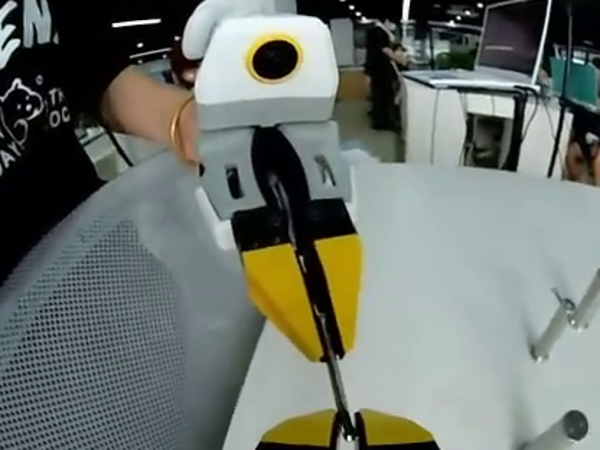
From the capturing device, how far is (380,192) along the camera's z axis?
1.489 ft

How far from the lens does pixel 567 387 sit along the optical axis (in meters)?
0.145

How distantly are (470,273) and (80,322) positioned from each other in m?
0.361

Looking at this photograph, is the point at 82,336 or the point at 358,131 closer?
the point at 82,336

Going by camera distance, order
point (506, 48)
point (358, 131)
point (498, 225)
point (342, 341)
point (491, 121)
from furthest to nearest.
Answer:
point (358, 131) → point (491, 121) → point (506, 48) → point (498, 225) → point (342, 341)

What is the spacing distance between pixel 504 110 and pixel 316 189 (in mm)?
2029

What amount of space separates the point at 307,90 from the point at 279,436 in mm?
157

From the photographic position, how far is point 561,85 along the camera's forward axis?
43.85 inches

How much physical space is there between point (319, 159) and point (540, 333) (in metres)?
0.240

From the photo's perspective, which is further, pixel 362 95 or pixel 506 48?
pixel 362 95

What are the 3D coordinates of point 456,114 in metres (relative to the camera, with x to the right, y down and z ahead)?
(0.971, -0.752, 1.701)

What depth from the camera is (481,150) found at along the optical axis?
2.197 m

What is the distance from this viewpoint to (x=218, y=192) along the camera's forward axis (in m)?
0.138

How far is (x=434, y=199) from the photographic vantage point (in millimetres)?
417

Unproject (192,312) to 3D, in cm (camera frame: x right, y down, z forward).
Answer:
(-11.1, 8.4, 28.8)

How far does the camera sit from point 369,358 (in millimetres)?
216

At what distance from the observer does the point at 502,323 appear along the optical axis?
21.6cm

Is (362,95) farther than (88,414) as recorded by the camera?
Yes

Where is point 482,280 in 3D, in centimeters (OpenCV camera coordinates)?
(18.4, 5.1, 26.6)

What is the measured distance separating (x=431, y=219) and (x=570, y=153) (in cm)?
213.6

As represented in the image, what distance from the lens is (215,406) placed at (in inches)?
10.14

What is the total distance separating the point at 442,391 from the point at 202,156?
8.59 inches

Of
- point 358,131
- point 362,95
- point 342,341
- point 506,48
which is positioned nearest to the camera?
point 342,341
